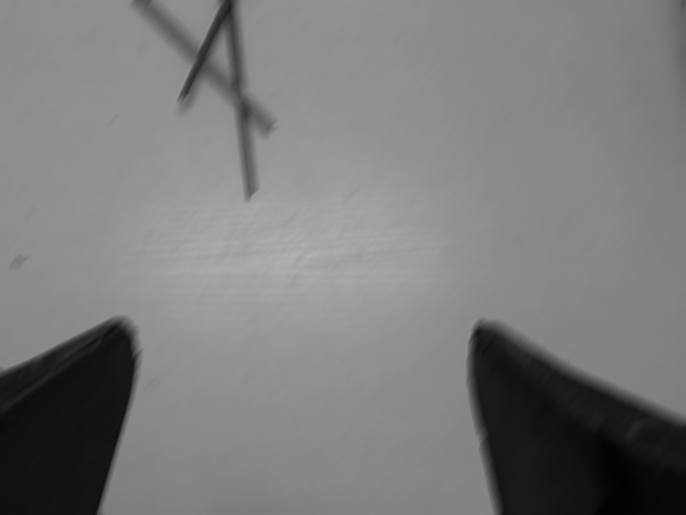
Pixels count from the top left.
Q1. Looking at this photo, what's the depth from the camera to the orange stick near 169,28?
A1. The depth is 38.2 cm.

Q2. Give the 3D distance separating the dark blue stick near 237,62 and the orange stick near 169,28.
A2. 4.8 cm or so.

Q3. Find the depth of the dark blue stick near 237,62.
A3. Looks like 38.6 cm.

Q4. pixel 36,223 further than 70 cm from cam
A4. no

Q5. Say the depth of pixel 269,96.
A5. 38.6 cm.

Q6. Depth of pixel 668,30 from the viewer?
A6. Its depth is about 44.1 cm.

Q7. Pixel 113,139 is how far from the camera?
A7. Roughly 36.6 cm from the viewpoint.

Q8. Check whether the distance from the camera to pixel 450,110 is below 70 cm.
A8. yes

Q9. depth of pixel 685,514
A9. About 6.1 cm from the camera.

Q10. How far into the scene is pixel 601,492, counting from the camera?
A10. Roughly 7.9 cm.

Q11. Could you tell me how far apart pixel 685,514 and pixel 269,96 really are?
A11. Roughly 35.9 cm.

